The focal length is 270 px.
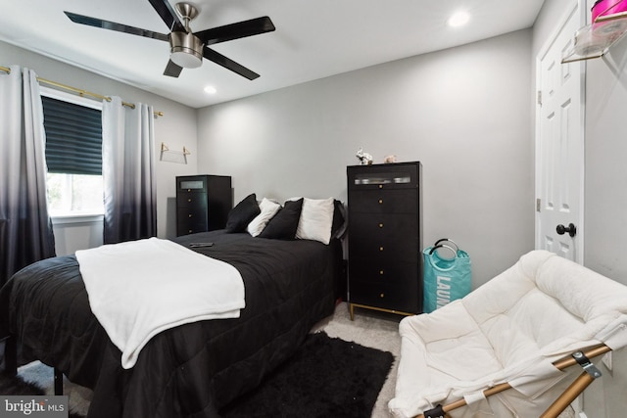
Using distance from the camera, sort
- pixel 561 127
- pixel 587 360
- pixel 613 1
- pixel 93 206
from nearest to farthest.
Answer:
pixel 587 360, pixel 613 1, pixel 561 127, pixel 93 206

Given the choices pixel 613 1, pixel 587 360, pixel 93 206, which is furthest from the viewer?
pixel 93 206

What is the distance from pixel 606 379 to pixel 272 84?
12.0 feet

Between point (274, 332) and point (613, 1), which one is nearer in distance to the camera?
point (613, 1)

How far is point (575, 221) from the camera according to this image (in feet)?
4.68

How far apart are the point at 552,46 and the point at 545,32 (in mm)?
231

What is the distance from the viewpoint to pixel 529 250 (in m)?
2.29

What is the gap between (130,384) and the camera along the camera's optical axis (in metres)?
1.02

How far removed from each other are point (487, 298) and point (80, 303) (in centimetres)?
215

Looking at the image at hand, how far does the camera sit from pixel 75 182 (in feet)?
9.86

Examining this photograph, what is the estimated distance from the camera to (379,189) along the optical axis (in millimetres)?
2439

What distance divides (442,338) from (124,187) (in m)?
3.56

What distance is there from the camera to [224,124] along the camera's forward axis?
3.98m

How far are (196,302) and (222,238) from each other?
1542 millimetres

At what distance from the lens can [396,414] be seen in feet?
3.23

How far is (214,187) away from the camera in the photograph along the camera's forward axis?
11.7ft

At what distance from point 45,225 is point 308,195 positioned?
264 cm

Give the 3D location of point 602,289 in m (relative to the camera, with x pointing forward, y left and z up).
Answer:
(0.95, -1.04, -0.29)

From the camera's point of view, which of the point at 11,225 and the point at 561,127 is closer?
the point at 561,127

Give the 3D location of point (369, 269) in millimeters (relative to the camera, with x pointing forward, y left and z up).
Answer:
(2506, -531, -573)

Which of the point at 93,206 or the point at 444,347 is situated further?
the point at 93,206

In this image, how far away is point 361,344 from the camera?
2135mm

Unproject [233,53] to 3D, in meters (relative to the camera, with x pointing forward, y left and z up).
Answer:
(2.63, 0.79, 1.54)
